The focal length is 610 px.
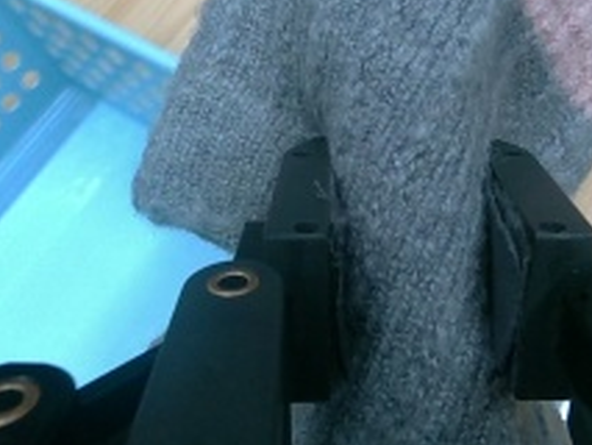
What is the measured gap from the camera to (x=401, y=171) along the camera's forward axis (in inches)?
3.64

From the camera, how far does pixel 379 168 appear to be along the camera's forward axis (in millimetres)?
94

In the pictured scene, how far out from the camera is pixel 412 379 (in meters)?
0.088

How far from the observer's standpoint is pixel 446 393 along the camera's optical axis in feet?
0.287

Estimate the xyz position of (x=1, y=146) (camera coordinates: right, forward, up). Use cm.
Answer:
(-14.9, 32.3, 3.9)

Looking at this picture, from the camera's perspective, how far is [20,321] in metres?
0.297

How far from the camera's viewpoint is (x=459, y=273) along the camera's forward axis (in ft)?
0.294

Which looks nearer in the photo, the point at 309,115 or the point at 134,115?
the point at 309,115

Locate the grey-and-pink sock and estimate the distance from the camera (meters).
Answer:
(426,76), 0.092 meters

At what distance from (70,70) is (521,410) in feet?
0.960

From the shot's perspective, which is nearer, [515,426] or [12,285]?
[515,426]

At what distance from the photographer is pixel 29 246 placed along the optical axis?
1.021 ft

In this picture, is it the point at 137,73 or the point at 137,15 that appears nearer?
the point at 137,73

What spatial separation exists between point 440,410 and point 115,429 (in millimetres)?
45

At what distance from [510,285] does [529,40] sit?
0.154 feet

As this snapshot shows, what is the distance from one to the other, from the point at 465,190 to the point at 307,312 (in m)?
0.031

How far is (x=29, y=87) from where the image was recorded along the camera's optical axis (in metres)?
0.320

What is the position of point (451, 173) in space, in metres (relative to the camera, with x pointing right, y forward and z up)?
(0.024, 0.091, 0.008)
